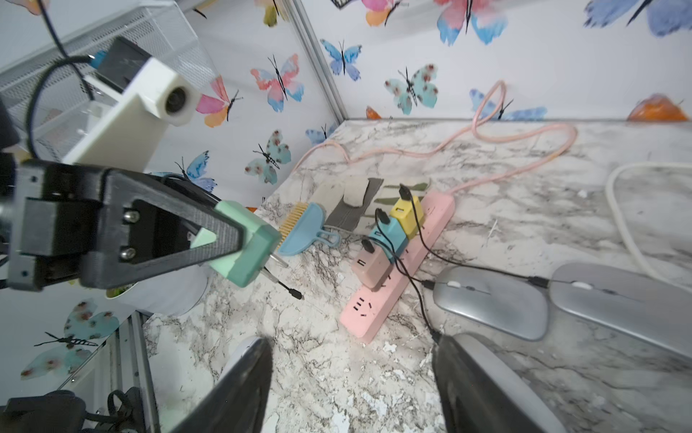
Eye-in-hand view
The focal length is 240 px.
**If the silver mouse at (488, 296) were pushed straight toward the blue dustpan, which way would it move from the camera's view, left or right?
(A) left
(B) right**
(A) left

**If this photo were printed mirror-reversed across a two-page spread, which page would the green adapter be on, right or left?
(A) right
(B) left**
(A) right

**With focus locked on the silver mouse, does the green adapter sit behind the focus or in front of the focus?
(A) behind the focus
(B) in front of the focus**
(B) in front of the focus

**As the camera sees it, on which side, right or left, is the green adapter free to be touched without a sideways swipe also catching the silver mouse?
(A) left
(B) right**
(A) left

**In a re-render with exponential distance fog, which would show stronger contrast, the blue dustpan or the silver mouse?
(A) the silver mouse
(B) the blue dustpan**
(A) the silver mouse

